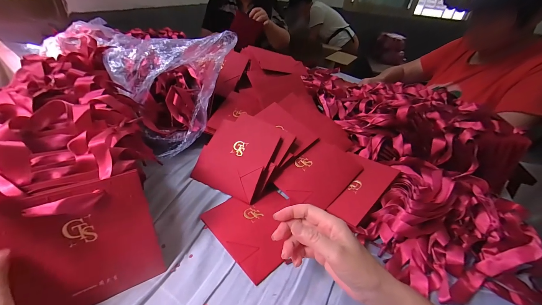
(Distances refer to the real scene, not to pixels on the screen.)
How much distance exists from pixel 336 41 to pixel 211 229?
7.314 feet

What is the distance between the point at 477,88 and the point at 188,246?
921 millimetres

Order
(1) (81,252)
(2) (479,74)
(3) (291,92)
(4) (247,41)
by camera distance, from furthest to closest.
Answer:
(4) (247,41)
(2) (479,74)
(3) (291,92)
(1) (81,252)

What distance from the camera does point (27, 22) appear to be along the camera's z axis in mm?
721

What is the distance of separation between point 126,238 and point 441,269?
0.418 metres

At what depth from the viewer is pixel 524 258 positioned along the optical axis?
30.7 cm

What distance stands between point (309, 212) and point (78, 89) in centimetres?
39.9

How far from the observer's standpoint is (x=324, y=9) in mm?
2067

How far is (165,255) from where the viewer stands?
31.7 centimetres

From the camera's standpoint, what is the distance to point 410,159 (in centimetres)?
44.3

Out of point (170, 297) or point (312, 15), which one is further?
point (312, 15)

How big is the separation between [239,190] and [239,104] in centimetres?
24.1

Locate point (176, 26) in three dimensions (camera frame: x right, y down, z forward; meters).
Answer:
(-0.507, -0.676, 1.223)

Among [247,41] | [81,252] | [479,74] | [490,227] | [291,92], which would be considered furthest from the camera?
[247,41]

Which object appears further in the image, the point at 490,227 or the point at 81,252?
the point at 490,227

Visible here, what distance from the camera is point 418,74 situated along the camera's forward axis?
93.4 cm

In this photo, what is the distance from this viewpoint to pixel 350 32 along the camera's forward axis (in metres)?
2.071

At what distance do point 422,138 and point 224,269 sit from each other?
44.4 cm

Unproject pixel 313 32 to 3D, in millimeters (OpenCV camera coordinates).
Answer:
(412, -1168, 2215)

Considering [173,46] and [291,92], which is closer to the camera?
[173,46]

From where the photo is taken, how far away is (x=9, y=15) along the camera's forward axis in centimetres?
68.0

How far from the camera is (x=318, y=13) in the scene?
210.6 cm

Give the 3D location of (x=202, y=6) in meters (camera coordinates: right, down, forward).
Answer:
(-0.392, -0.839, 1.312)
